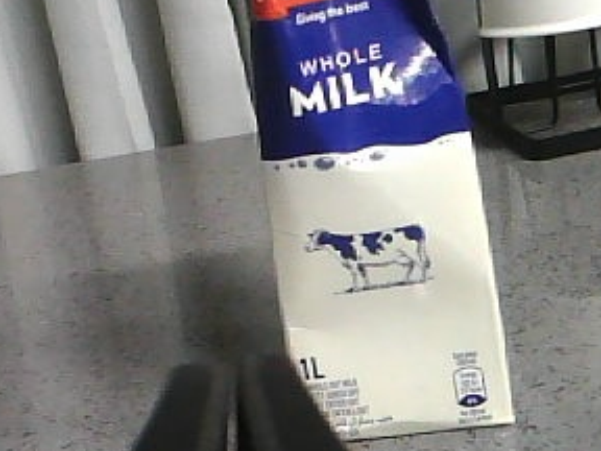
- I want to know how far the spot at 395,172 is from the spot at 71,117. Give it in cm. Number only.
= 49.7
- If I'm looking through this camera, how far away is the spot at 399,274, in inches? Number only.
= 13.2
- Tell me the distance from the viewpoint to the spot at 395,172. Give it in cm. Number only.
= 32.0
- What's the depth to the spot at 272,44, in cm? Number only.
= 30.4
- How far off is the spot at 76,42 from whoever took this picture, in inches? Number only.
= 29.1
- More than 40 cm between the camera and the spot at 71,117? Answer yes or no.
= yes
